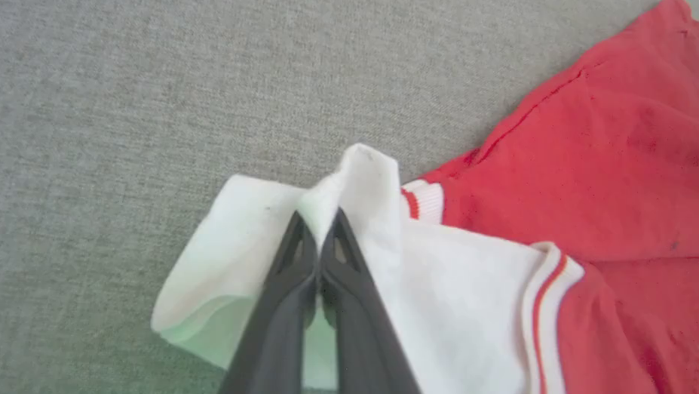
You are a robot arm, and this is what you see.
> Which would the camera see as farther away: point (x=331, y=128) or point (x=553, y=102)?
point (x=553, y=102)
